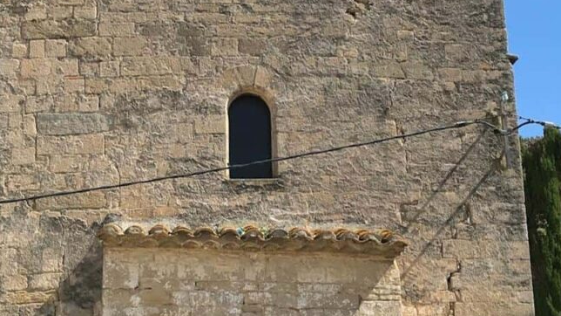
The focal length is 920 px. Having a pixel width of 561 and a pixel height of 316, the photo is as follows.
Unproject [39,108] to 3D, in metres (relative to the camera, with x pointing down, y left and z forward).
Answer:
(-0.47, 2.29, 8.64)

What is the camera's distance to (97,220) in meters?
8.32

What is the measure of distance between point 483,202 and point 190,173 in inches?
110

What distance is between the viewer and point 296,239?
7906 millimetres

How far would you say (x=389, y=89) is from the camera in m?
8.96

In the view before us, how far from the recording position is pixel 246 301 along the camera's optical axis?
7853 millimetres

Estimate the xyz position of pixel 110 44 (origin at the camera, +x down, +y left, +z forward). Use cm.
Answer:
(-110, 165, 886)

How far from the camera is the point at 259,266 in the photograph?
7958 millimetres

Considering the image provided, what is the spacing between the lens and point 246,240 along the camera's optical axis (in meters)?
7.87

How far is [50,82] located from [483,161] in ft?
13.9

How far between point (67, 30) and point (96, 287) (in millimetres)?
2548

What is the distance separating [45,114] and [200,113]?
4.82 feet

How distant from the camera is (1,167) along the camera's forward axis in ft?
27.7

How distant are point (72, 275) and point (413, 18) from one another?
4.14 meters

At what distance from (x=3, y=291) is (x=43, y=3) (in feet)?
9.32

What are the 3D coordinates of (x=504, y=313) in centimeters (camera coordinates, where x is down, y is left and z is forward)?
(143, -206, 848)

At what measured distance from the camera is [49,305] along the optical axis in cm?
807

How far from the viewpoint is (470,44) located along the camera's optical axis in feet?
30.1
